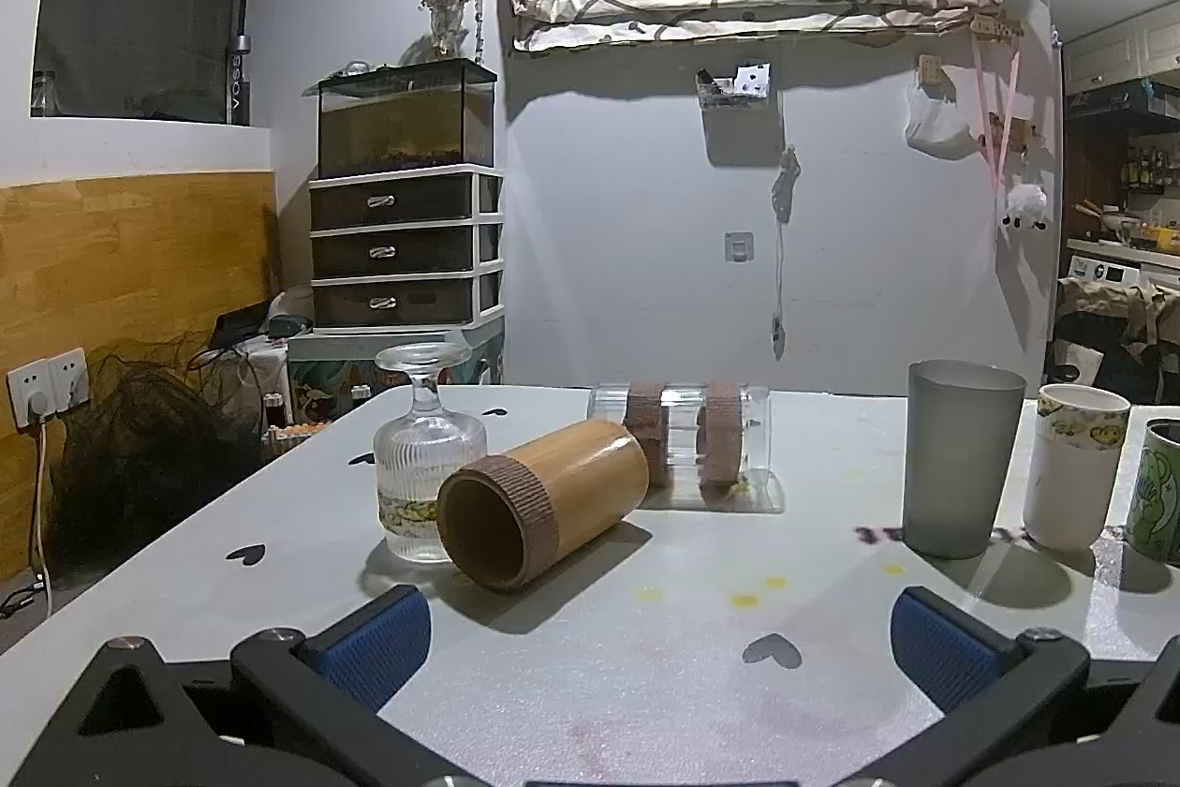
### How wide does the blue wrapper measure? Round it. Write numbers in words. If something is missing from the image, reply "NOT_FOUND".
NOT_FOUND

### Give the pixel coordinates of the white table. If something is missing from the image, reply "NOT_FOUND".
663,683

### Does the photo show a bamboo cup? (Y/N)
Y

